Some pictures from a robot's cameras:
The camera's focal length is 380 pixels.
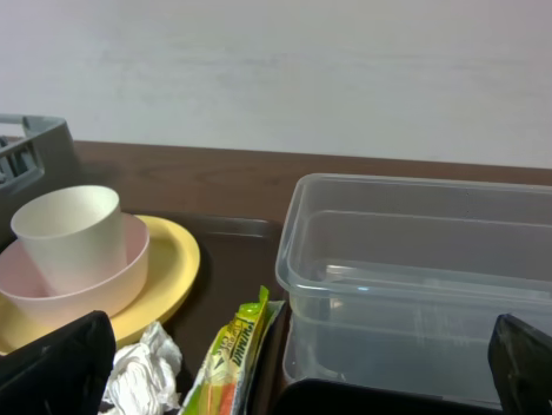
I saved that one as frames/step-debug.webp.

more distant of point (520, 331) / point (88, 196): point (88, 196)
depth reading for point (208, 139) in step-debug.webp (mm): 643
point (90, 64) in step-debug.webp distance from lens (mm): 620
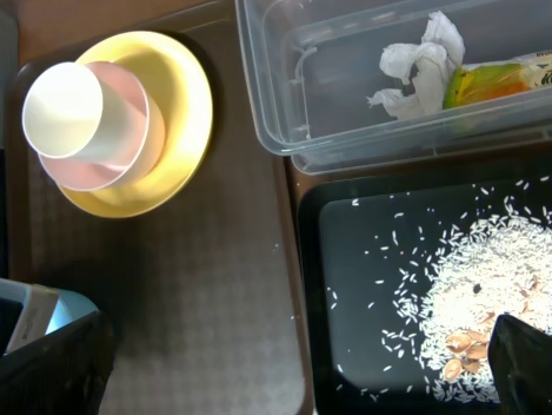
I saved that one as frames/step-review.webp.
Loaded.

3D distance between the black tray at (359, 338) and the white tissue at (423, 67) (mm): 219
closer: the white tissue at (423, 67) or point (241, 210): white tissue at (423, 67)
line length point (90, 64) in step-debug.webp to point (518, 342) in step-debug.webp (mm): 692
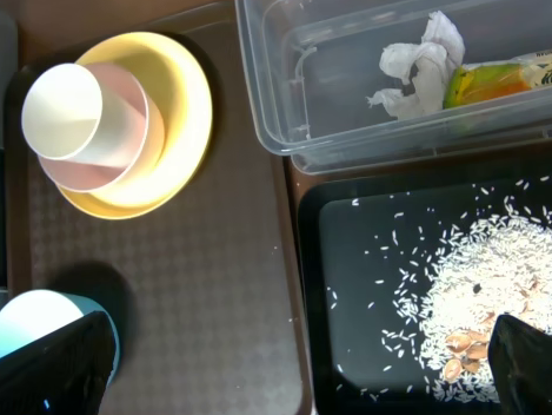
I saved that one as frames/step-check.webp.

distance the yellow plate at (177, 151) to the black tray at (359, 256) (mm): 196
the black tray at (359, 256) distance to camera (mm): 315
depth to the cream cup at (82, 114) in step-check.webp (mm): 305
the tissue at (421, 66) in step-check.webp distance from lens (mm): 283
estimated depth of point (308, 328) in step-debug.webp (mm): 233
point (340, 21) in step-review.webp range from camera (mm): 343
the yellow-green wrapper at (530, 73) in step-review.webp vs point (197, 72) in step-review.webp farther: point (197, 72) in step-review.webp
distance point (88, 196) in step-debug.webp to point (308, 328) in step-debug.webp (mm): 218
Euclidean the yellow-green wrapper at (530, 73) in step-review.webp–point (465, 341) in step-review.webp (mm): 204
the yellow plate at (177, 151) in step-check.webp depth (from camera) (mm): 370
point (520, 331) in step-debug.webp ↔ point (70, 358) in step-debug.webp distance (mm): 97
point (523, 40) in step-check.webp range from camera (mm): 299
